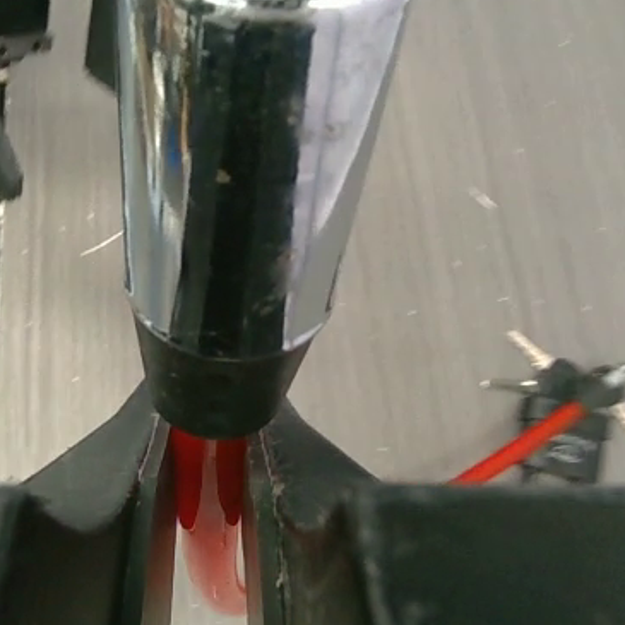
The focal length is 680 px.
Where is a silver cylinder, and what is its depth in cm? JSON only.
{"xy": [254, 67], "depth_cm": 5.3}
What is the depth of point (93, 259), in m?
0.50
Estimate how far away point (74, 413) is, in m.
0.47
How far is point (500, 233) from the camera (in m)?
0.52
